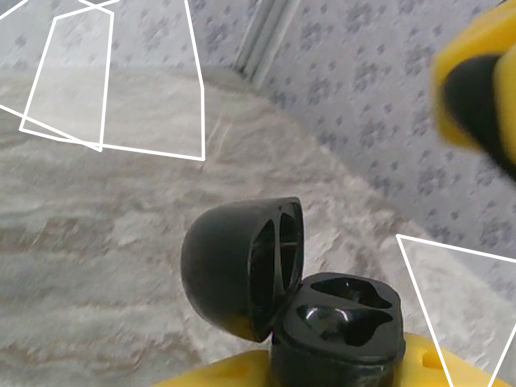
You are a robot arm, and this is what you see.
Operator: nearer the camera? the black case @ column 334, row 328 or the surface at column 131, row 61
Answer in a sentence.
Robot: The closer one is the black case @ column 334, row 328.
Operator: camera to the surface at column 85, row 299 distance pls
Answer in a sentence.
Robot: It's roughly 34.2 cm from the lens.
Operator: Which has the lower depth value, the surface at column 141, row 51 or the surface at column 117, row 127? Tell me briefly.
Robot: Going with the surface at column 117, row 127.
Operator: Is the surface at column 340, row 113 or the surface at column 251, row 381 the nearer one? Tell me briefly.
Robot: The surface at column 251, row 381, it seems.
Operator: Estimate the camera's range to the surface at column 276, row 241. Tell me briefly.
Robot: Around 7.8 cm.
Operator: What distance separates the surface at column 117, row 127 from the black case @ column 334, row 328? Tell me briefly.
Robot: Approximately 47.6 cm.
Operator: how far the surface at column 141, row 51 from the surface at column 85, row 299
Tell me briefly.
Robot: roughly 41.2 cm
